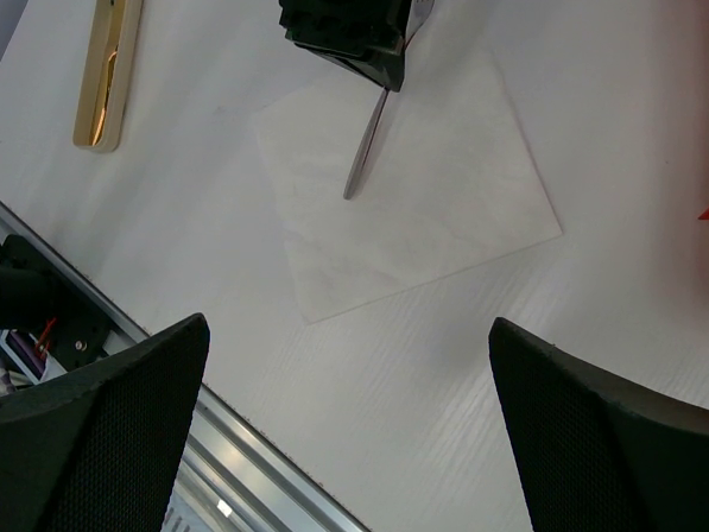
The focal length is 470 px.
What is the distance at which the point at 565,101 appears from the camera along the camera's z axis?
0.311 metres

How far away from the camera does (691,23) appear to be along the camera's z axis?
0.942 feet

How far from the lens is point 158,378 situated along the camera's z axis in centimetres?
11.1

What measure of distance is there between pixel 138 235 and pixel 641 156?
0.430 m

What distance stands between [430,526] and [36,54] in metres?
0.668

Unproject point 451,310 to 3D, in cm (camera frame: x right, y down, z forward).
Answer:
(6.8, 3.1, 32.6)

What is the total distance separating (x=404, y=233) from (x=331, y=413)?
0.484 feet

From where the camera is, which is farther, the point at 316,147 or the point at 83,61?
the point at 83,61

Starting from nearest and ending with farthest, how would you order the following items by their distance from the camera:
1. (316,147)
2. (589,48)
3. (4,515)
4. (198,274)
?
(4,515) → (589,48) → (316,147) → (198,274)

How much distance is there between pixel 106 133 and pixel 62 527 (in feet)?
1.577

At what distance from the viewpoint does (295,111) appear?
1.308ft

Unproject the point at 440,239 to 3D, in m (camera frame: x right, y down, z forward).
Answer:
(0.061, -0.019, 0.335)

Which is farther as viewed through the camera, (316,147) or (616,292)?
(316,147)

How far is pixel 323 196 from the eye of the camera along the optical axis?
0.378 meters

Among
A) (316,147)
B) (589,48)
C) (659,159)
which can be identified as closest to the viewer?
(659,159)

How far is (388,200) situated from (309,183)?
7.2cm

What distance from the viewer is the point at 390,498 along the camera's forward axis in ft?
1.077

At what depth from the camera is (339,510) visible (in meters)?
0.343

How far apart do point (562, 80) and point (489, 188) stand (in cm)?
8.6

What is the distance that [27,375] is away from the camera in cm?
50.0

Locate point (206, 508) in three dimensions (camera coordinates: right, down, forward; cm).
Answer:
(-12.5, 20.5, 38.9)

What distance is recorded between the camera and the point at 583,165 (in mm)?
302

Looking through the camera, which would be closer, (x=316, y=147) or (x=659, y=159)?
(x=659, y=159)
